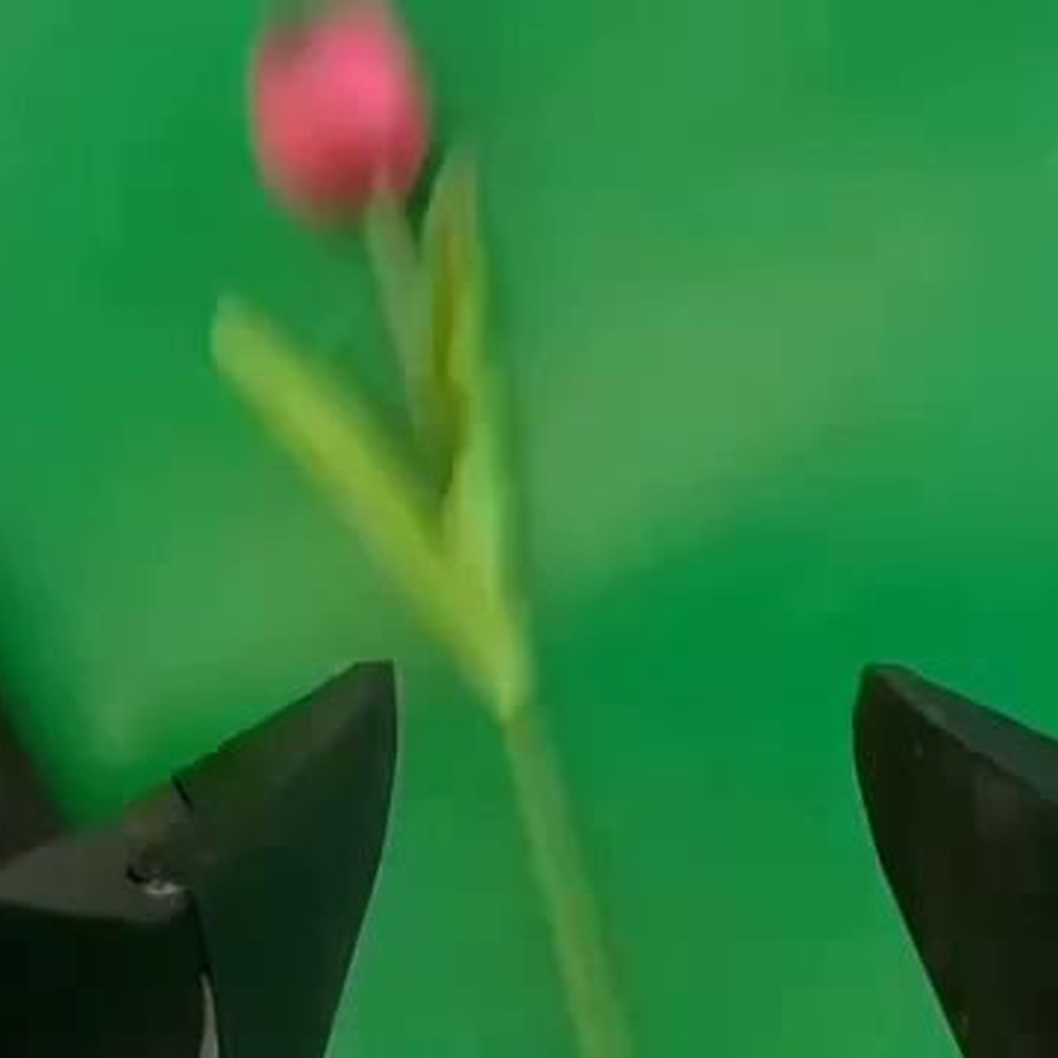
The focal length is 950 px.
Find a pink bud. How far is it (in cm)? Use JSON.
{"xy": [339, 101], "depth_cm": 20.4}
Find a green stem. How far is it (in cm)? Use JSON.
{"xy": [542, 803], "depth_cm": 22.4}
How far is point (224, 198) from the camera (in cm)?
23.9
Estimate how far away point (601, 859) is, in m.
0.22
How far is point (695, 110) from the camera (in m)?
0.21
